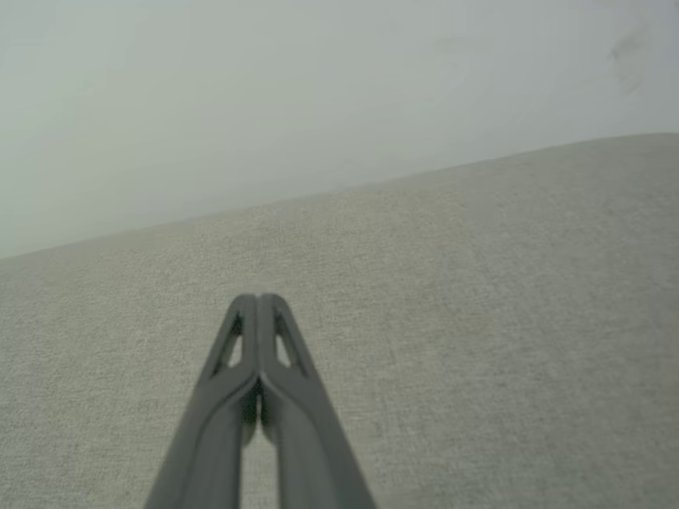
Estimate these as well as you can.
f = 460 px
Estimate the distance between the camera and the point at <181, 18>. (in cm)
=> approx. 52.6 cm
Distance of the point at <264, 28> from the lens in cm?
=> approx. 54.3 cm
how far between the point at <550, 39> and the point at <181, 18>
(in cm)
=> approx. 42.7 cm
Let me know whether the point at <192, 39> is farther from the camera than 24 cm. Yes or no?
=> yes
